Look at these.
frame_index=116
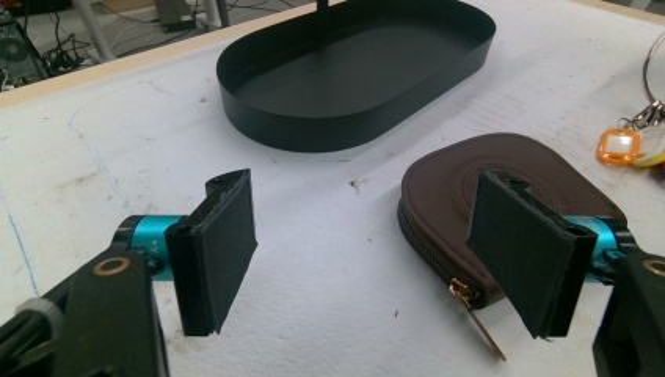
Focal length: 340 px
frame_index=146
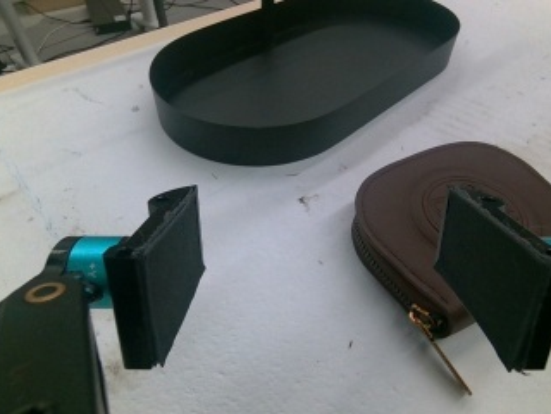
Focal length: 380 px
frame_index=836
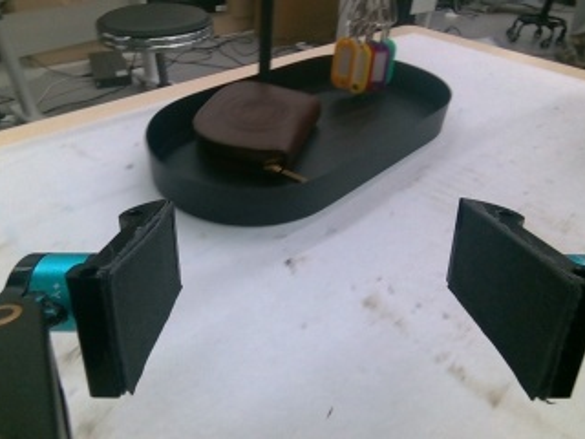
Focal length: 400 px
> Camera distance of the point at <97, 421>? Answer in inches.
In this image, the depth of the point at <97, 421> is roughly 6.3 inches.
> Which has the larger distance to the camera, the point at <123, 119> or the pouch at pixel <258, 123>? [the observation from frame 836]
Looking at the point at <123, 119> and the pouch at pixel <258, 123>, the one further back is the point at <123, 119>.
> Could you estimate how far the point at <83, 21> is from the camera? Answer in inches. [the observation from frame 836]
The camera sees the point at <83, 21> at a depth of 59.7 inches.
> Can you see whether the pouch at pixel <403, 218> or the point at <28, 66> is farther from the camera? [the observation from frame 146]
Of the two, the pouch at pixel <403, 218> and the point at <28, 66>, the farther is the point at <28, 66>.
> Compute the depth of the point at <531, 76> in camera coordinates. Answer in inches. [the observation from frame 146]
The point at <531, 76> sits 12.7 inches from the camera.
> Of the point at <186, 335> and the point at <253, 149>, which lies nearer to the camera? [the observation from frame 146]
Of the two, the point at <186, 335> and the point at <253, 149>, the one nearest the camera is the point at <186, 335>.
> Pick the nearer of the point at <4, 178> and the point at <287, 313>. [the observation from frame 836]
The point at <4, 178> and the point at <287, 313> differ in depth, and the closer of them is the point at <287, 313>.
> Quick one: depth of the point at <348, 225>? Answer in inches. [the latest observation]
The depth of the point at <348, 225> is 10.3 inches.
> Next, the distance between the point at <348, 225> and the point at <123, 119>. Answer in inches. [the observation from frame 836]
The 3D distance between the point at <348, 225> and the point at <123, 119> comes to 9.4 inches.
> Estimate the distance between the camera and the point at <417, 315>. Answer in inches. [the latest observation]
The z-distance from the camera to the point at <417, 315> is 8.3 inches.
